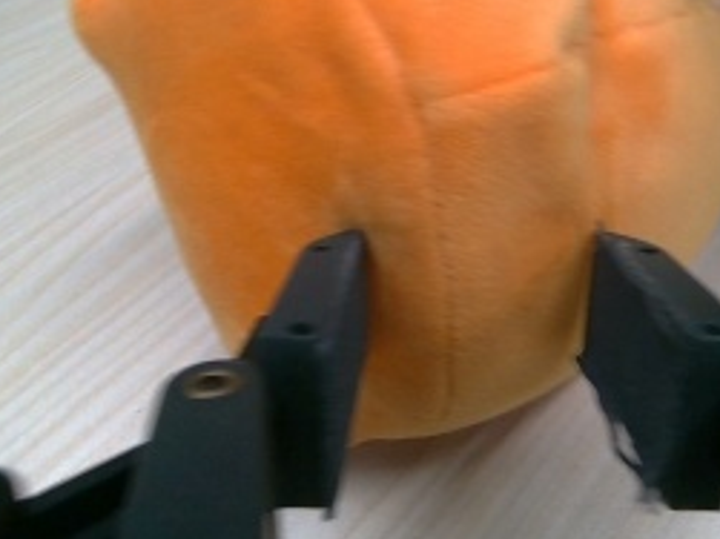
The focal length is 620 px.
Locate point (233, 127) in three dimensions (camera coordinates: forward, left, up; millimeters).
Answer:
(124, 24, 28)

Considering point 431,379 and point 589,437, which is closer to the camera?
point 431,379

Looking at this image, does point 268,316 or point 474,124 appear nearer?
point 268,316

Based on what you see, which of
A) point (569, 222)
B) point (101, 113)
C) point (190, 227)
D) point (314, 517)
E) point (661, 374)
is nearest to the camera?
point (661, 374)

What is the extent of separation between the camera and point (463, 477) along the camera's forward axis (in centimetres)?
14.4

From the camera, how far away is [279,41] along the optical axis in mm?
115

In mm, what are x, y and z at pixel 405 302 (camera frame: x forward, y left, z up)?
(100, -8, -5)

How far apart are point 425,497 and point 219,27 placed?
10.9 centimetres

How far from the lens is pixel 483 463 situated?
0.145 meters

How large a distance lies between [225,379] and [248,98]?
0.068 metres

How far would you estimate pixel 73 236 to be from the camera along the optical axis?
21.2 cm

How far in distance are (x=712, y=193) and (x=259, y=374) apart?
101 millimetres

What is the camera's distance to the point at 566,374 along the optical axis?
0.124 meters

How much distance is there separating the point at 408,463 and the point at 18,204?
0.541 feet

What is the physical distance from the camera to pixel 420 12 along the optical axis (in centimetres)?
10.8

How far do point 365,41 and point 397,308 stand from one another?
0.047 meters

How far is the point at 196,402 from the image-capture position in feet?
0.220

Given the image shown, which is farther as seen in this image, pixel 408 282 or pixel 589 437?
pixel 589 437

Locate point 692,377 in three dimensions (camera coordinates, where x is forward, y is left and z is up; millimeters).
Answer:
(70, -39, -13)

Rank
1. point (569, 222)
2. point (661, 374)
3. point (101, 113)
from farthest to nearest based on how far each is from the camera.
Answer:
point (101, 113) → point (569, 222) → point (661, 374)

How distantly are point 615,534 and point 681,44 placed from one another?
104 mm

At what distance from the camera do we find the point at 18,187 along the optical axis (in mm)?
232

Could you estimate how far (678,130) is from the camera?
4.73 inches
